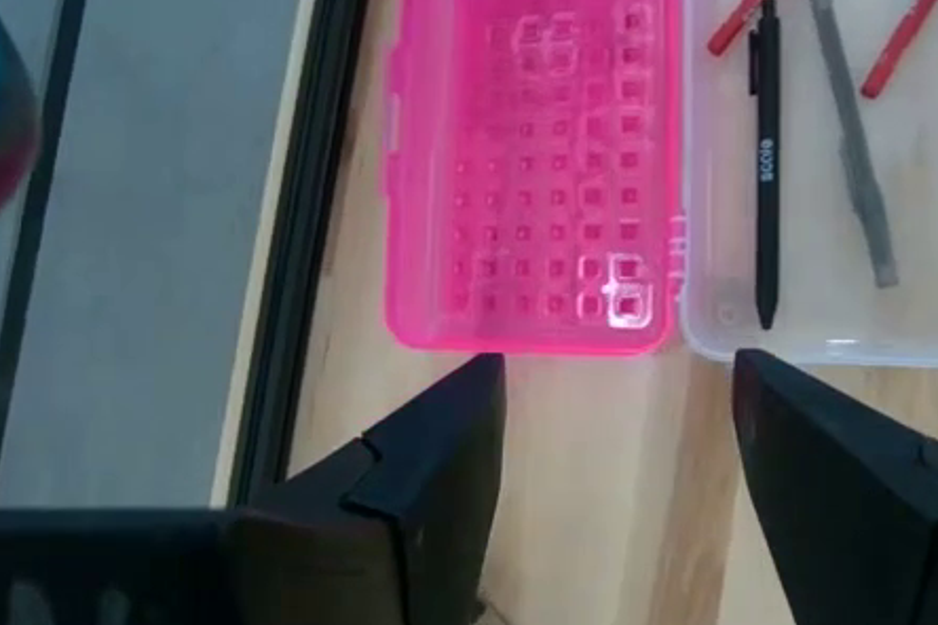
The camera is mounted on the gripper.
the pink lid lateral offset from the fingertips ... left 26 millimetres
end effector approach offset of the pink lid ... 233 millimetres
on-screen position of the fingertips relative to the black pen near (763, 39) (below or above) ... below
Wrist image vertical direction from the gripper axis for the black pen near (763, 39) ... up
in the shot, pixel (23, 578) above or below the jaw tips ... below
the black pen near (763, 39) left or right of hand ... right
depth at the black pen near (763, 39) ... 303 millimetres
